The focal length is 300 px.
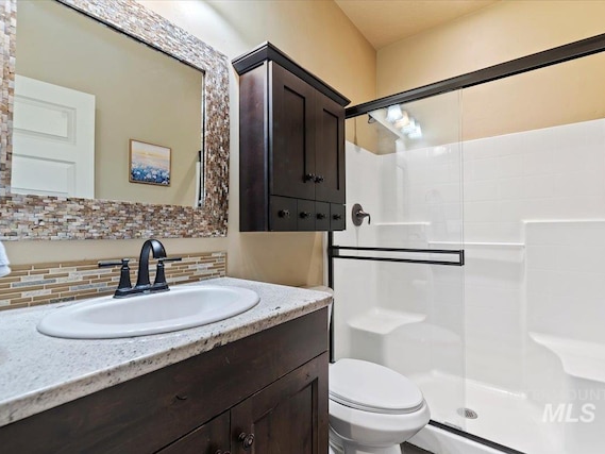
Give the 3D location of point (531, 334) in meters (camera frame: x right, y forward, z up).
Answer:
(1.40, 1.88, -0.66)

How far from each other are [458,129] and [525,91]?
622mm

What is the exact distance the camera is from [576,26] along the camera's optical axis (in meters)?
1.87

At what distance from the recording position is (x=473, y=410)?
1.73 meters

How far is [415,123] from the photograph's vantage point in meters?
1.94

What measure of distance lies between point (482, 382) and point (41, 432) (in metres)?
2.32

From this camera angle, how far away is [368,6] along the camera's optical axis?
209cm

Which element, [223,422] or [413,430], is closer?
[223,422]

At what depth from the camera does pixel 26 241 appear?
0.75 m

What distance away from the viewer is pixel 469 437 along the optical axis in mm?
1461

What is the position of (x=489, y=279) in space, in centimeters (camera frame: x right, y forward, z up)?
(123, 202, -34)

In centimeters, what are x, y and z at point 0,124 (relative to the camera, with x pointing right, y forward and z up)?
(-74, 73, 25)

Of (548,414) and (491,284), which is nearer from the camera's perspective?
(548,414)

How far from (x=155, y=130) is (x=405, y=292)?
175 centimetres

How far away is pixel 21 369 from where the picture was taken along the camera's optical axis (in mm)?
423

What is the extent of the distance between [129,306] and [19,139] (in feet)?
1.67

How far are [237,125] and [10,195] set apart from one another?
82 centimetres

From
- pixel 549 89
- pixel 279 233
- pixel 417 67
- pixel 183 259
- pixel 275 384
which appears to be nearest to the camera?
pixel 275 384

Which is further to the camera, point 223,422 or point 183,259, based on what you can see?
point 183,259

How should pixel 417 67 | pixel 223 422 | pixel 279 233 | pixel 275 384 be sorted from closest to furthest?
pixel 223 422 → pixel 275 384 → pixel 279 233 → pixel 417 67

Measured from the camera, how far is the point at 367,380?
135 cm

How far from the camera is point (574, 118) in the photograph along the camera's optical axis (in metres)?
1.86

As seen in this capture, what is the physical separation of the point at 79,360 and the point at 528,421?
2.14 m
